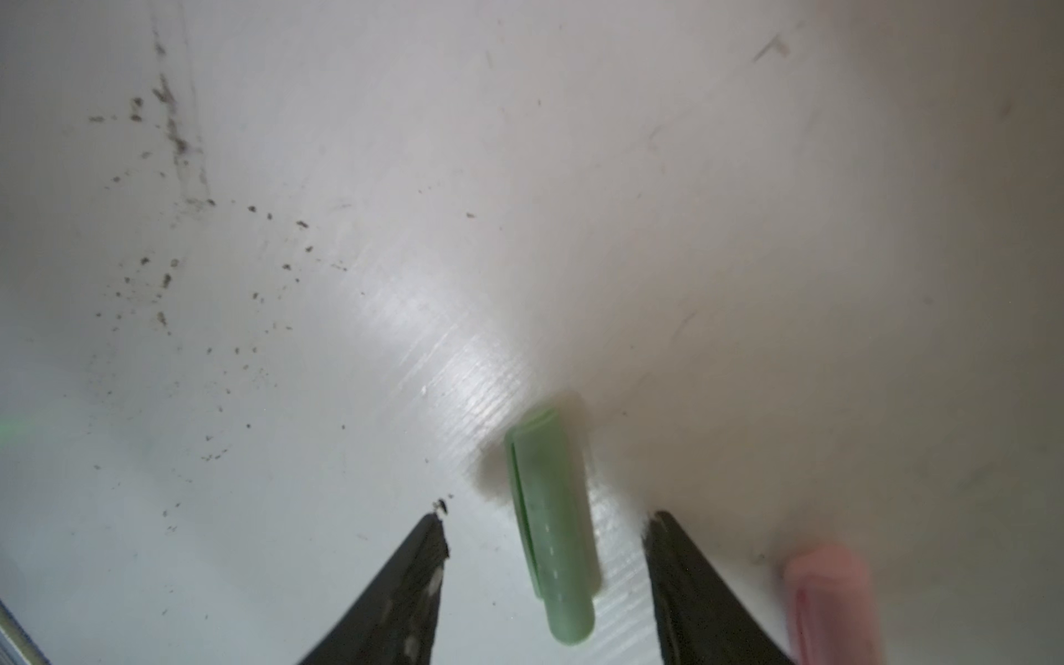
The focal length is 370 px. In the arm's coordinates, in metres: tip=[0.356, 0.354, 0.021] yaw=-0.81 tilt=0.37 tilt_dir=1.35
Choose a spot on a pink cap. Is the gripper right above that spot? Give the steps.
Pink cap: at (833, 627)
Spot straight below the gripper: (543, 526)
Error right in the image ≈ 0.068 m
Error up in the image ≈ -0.014 m
Image right, in the arm's axes = (cos(yaw), sin(yaw)) = (cos(-0.81), sin(-0.81)) = (0.689, -0.724)
Image up, in the arm's axes = (-sin(yaw), cos(yaw)) = (0.724, 0.689)
Move = error right × image right + error up × image up = 0.068 × (0.689, -0.724) + (-0.014) × (0.724, 0.689) = (0.037, -0.059) m
New position = tip + move = (0.356, 0.354) + (0.037, -0.059) = (0.393, 0.295) m
Length of the move = √(0.037² + (-0.059)²) = 0.070 m
Lined up (within 0.02 m)? 0.070 ≥ 0.02, so no
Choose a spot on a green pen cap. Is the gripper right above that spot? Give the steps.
Green pen cap: at (537, 441)
Spot straight below the gripper: (543, 526)
Error right in the image ≈ -0.001 m
Error up in the image ≈ 0.022 m
Image right, in the arm's axes = (cos(yaw), sin(yaw)) = (cos(-0.81), sin(-0.81)) = (0.689, -0.724)
Image up, in the arm's axes = (-sin(yaw), cos(yaw)) = (0.724, 0.689)
Move = error right × image right + error up × image up = -0.001 × (0.689, -0.724) + 0.022 × (0.724, 0.689) = (0.015, 0.016) m
New position = tip + move = (0.356, 0.354) + (0.015, 0.016) = (0.371, 0.370) m
Length of the move = √(0.015² + 0.016²) = 0.022 m
Lined up (within 0.02 m)? 0.022 ≥ 0.02, so no
